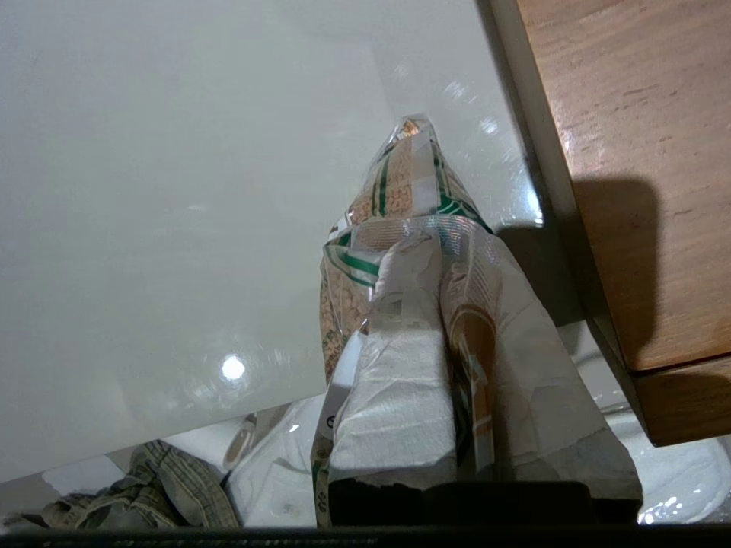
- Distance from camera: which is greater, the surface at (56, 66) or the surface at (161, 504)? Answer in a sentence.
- It would be the surface at (161, 504).
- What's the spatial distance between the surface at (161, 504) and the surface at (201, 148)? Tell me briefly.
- Best guess: 408 millimetres.
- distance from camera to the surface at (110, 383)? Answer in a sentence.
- I'd estimate 365 millimetres.
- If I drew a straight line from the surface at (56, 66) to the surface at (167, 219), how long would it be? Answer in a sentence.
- I get 140 millimetres.
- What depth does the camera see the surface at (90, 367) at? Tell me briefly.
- Roughly 370 millimetres.
